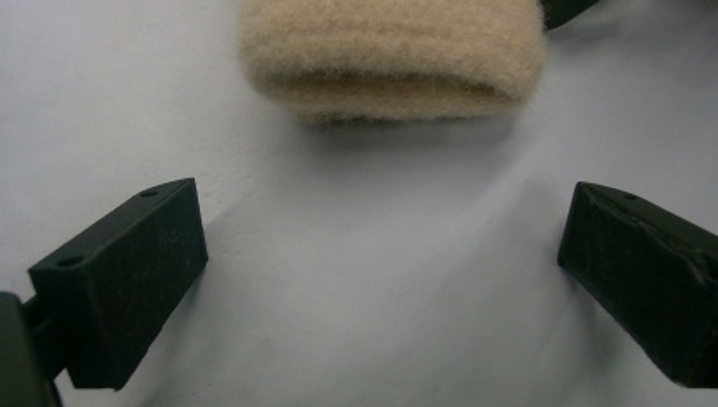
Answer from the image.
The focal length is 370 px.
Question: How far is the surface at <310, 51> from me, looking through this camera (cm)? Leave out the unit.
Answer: 8.0

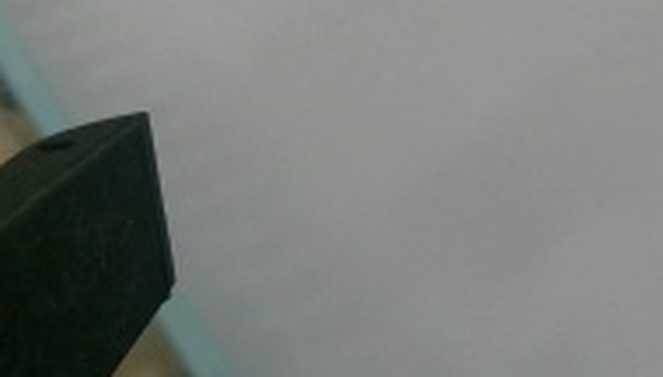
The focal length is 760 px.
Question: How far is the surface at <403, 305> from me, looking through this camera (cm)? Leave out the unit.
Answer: 22.0

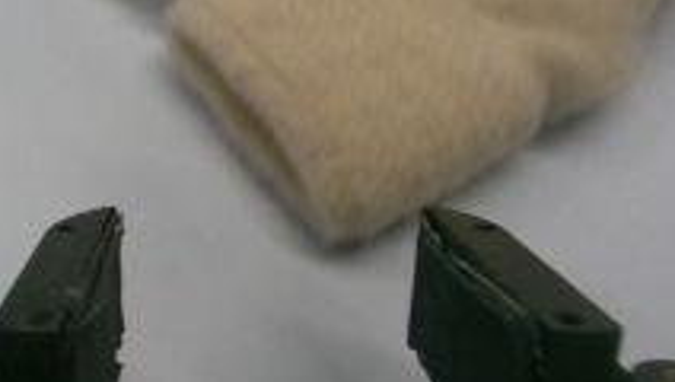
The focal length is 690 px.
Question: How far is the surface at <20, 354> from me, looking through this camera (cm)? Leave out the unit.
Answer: 6.4

